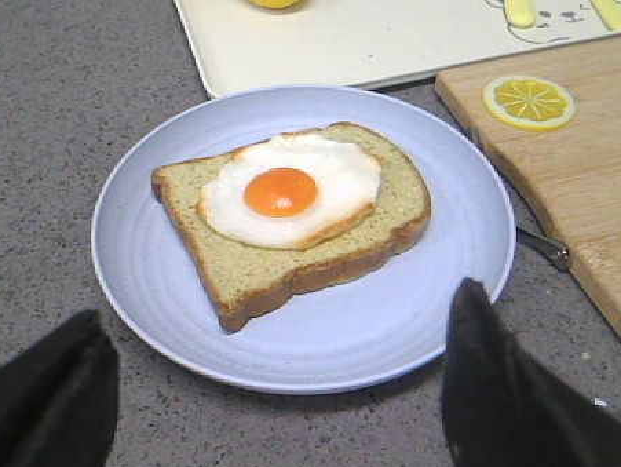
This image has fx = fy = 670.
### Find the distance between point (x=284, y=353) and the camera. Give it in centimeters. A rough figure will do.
Somewhere near 33 cm.

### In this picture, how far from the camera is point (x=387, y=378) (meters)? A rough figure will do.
Roughly 0.30 m from the viewpoint.

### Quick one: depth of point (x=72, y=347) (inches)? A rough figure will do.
Somewhere near 4 in.

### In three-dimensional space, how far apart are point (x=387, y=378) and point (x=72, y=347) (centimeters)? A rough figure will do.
My estimate is 22 cm.

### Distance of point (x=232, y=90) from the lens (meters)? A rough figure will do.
Its depth is about 0.49 m.

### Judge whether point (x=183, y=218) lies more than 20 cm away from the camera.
yes

